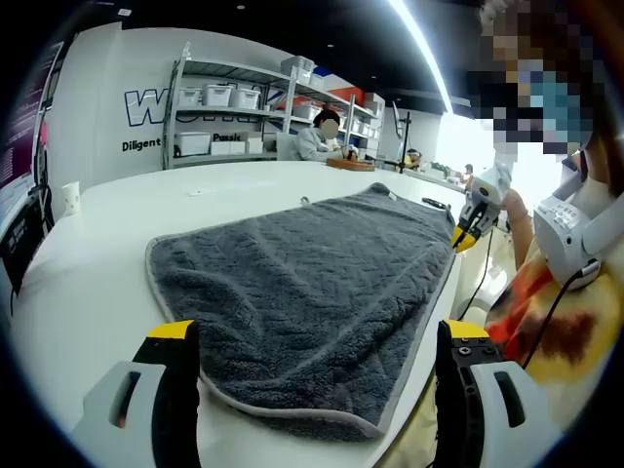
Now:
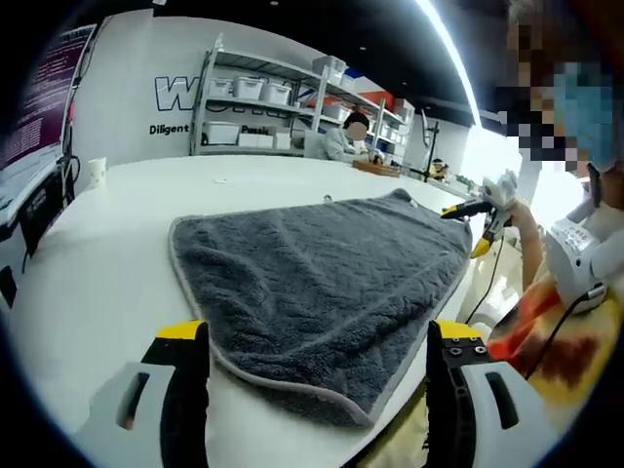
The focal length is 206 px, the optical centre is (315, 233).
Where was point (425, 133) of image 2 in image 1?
[397, 124]
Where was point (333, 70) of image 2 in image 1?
[302, 70]
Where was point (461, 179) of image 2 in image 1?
[437, 166]
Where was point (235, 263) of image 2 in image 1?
[215, 283]
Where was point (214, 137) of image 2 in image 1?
[187, 149]
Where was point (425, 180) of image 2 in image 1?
[401, 171]
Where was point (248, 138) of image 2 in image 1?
[220, 146]
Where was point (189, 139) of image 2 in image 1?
[162, 153]
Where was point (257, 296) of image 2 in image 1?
[244, 318]
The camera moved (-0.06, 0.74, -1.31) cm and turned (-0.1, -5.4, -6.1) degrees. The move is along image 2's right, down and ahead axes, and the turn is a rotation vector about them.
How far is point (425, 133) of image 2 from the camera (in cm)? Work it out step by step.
In image 1: (397, 124)
Lens distortion: too large to triangulate
Estimated depth ≈ 177.3 cm
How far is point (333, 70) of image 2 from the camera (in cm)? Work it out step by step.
In image 1: (302, 70)
Lens distortion: too large to triangulate
Estimated depth ≈ 235.1 cm
